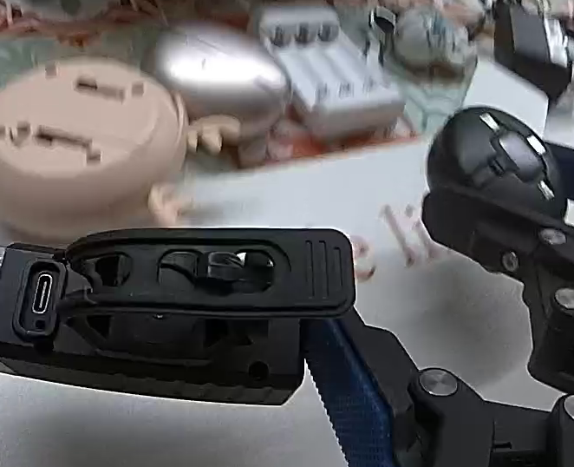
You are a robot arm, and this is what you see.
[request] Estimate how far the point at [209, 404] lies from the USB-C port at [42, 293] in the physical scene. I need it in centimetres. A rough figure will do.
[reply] 7 cm
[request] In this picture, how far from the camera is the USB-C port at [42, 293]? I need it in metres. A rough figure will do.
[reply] 0.10 m
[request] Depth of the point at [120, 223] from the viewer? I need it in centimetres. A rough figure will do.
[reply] 15 cm
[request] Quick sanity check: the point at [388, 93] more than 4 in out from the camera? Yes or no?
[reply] yes
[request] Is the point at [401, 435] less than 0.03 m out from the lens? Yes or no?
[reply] no
